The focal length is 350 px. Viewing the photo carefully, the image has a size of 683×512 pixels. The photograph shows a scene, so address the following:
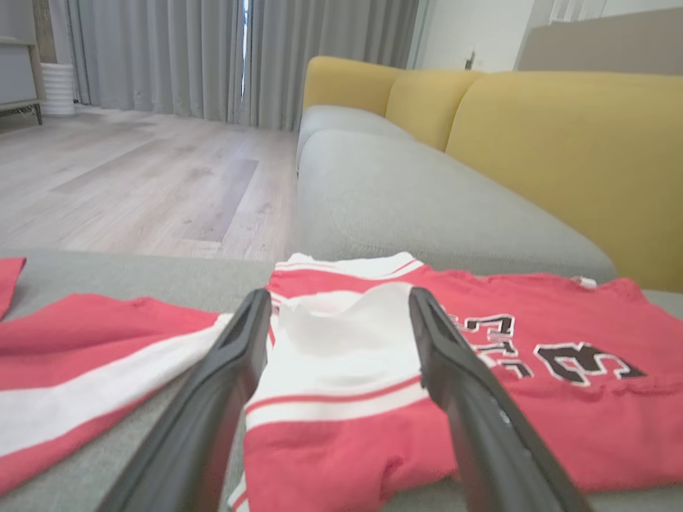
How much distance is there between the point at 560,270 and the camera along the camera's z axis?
0.577m

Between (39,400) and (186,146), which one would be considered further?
(186,146)

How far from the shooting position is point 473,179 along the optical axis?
937 millimetres

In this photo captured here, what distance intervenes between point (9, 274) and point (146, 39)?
3.573 m

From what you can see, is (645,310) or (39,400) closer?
(39,400)

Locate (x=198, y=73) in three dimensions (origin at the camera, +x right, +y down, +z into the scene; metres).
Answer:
(-1.270, -1.620, 3.105)

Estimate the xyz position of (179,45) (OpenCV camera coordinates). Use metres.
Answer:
(-1.390, -1.810, 2.999)

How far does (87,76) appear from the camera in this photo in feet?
9.770

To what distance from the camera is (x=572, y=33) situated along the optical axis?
1.308m

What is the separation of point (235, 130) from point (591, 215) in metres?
2.841

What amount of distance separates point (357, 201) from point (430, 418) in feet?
1.658

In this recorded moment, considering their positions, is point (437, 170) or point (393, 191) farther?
point (437, 170)

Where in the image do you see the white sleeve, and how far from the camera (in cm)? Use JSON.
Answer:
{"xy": [338, 341], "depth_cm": 22.1}

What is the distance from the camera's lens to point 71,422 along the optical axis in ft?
0.512

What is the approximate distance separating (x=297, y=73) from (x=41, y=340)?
11.332 feet

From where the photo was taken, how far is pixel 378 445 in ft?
0.518

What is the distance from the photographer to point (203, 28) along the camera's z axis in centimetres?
296.2

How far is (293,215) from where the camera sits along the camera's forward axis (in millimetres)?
1469
